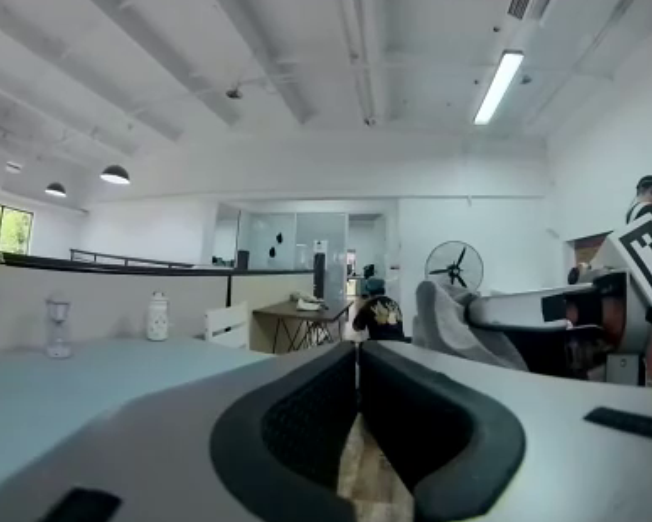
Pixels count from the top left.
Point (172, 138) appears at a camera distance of 4.45 metres.
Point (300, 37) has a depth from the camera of 2.27 metres.
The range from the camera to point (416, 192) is 3.62 metres.
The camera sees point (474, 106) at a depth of 2.91 metres.
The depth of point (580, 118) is 2.09 metres.
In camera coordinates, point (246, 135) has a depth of 4.36 metres.
